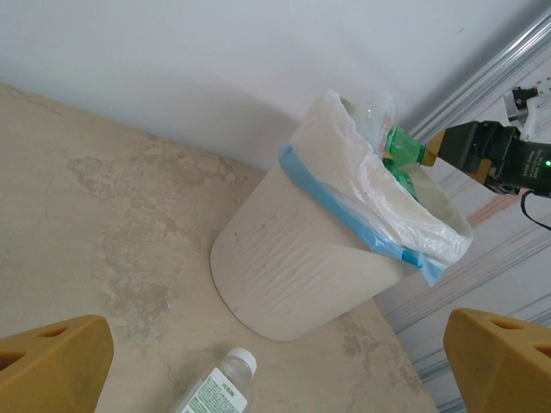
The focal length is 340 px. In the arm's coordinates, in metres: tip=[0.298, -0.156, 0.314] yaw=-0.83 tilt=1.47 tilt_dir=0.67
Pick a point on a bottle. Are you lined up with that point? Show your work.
Bottle: pixel (222, 391)
Going straight down, the gripper lands: below the image
Gap right in the image ≈ 0.130 m
Gap up in the image ≈ 0.129 m
Image right, in the arm's axes = (cos(yaw), sin(yaw)) = (cos(-0.83), sin(-0.83)) = (0.675, -0.738)
Image up, in the arm's axes = (-sin(yaw), cos(yaw)) = (0.738, 0.675)
Move = gap right * image right + gap up * image up = 0.130 * (0.675, -0.738) + 0.129 * (0.738, 0.675) = (0.183, -0.009) m
Goal = tip + move = (0.298, -0.156) + (0.183, -0.009) = (0.481, -0.165) m
Distance to move = sqrt(0.183^2 + (-0.009)^2) = 0.183 m
Lined up (within 0.02 m)? 0.183 >= 0.02, so no
